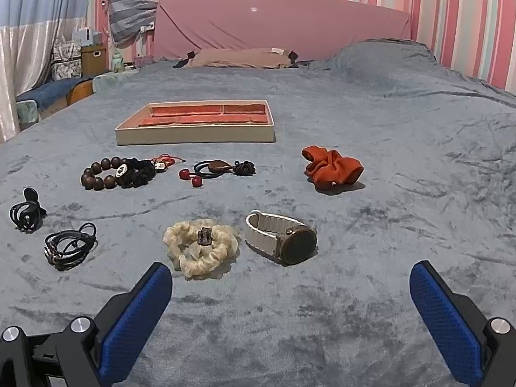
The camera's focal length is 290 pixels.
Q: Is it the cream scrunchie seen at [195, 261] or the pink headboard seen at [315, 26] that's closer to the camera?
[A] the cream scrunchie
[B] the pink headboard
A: A
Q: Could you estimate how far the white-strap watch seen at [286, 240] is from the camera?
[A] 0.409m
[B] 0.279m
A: B
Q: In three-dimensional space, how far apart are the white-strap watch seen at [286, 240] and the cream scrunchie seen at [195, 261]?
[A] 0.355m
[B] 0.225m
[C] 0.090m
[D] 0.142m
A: C
